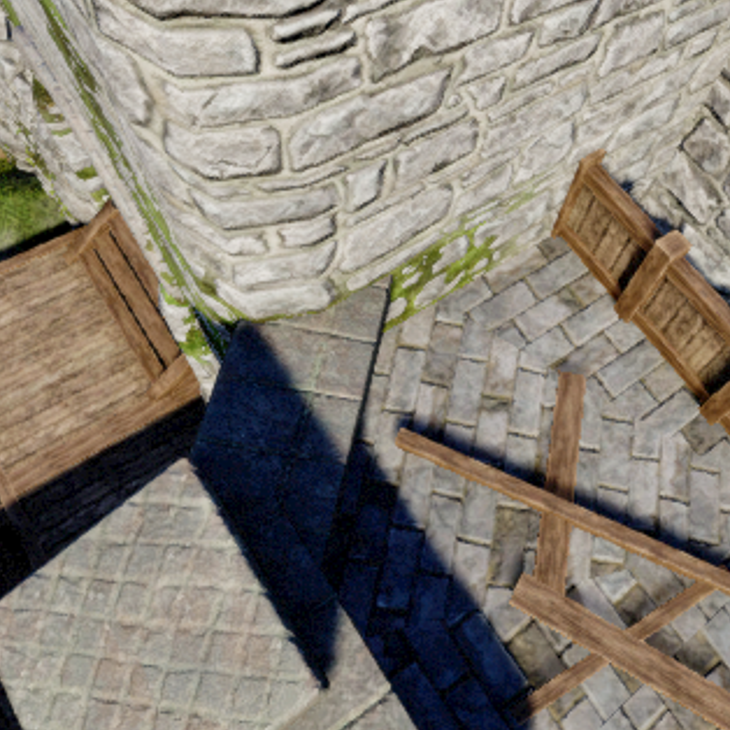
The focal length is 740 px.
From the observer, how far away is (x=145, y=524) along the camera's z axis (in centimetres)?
417

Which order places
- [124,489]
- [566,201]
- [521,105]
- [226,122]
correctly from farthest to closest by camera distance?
1. [124,489]
2. [566,201]
3. [521,105]
4. [226,122]

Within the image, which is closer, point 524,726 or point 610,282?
point 524,726

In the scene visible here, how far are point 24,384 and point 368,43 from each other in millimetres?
8689

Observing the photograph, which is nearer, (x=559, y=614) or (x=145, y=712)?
(x=145, y=712)

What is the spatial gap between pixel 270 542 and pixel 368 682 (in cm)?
101

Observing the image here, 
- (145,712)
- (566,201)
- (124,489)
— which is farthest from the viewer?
(124,489)

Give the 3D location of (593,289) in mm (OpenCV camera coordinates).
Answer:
(2194, -725, 6779)

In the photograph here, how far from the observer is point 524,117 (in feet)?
15.6

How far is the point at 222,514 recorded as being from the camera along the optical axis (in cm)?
408

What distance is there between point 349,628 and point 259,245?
236 cm

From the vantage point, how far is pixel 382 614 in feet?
19.1

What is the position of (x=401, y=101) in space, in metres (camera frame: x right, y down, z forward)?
(0.20, -1.42, 3.89)

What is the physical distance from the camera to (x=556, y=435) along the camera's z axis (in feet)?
20.4

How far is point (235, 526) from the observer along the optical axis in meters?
4.55

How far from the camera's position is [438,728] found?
5.51 metres

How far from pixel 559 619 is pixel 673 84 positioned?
4365 millimetres

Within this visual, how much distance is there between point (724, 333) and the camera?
5.49 metres

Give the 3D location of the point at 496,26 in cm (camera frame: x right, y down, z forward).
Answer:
(70, -182, 376)

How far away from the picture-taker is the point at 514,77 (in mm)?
4275

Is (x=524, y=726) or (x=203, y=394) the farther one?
(x=203, y=394)

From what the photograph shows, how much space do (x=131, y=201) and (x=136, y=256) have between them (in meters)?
3.73

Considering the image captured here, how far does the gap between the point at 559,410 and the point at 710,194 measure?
9.39 feet
